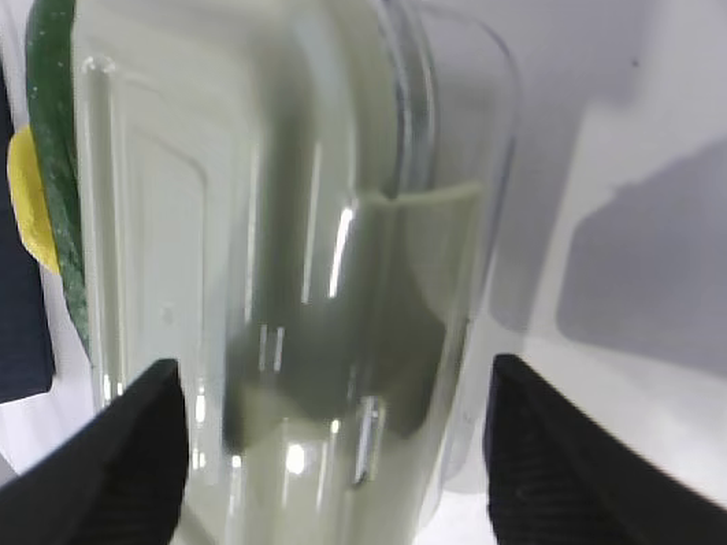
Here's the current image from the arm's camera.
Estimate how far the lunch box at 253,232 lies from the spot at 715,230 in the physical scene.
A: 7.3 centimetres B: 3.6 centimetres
A

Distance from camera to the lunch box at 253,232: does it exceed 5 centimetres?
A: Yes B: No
A

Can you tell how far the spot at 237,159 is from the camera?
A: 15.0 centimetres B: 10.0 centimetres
B

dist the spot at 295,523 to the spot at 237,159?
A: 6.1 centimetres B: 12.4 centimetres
A

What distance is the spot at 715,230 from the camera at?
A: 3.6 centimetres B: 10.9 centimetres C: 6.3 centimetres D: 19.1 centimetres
B

